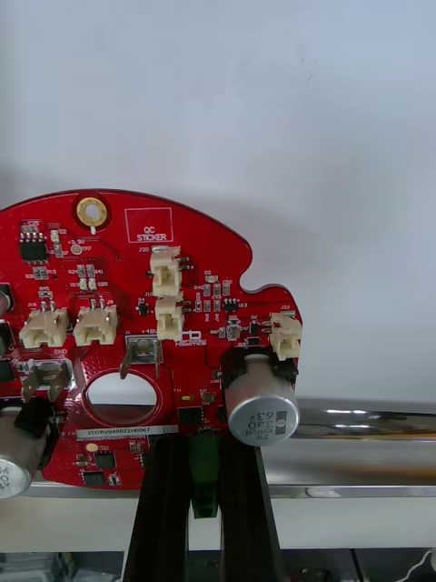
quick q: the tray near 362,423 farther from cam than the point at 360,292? yes
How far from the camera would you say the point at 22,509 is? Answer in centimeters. It's 20cm away.
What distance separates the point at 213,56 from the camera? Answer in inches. 4in, roughly.
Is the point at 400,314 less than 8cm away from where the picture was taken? no
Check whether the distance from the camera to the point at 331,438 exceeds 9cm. yes
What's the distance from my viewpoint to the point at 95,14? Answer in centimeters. I'd say 9cm.
